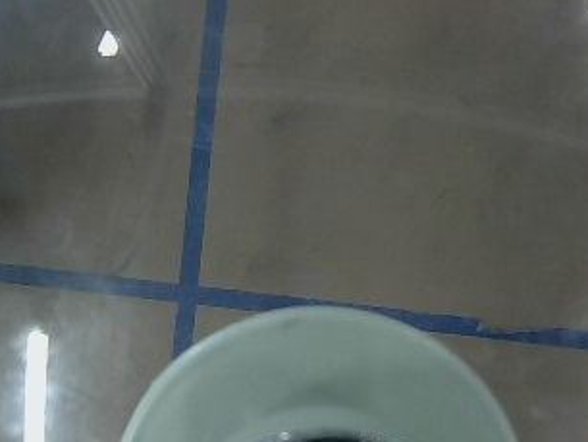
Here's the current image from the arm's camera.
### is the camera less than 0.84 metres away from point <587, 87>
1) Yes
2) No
1) Yes

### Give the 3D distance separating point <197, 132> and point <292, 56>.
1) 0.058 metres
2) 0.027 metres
1) 0.058 metres

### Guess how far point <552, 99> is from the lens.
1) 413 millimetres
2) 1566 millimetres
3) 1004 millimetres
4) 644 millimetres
1) 413 millimetres

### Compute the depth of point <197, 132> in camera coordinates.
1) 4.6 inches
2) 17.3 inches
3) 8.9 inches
2) 17.3 inches

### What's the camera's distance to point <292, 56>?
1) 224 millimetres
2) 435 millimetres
2) 435 millimetres

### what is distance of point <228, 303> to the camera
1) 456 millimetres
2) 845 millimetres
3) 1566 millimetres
1) 456 millimetres

